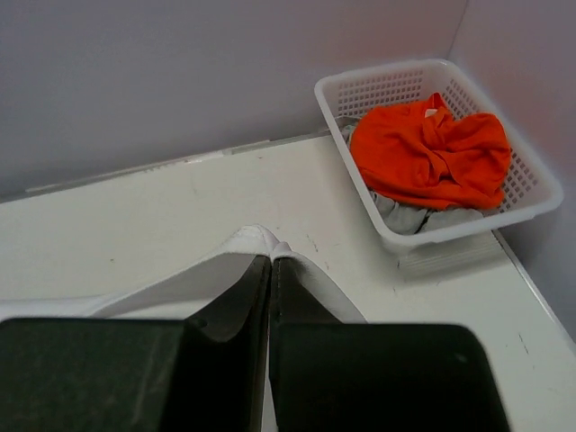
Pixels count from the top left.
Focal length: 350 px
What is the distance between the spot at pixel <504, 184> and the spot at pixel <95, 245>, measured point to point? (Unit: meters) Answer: Estimated: 0.655m.
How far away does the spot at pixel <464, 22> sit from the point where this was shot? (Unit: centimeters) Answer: It's roughly 59.0cm from the lens.
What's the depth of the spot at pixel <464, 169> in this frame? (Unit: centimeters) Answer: The spot at pixel <464, 169> sits about 54.3cm away.
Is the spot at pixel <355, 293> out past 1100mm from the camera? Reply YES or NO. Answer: NO
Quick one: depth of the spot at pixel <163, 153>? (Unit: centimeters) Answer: It's 66.0cm away.
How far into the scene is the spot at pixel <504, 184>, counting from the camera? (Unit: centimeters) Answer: I'd say 54.5cm.
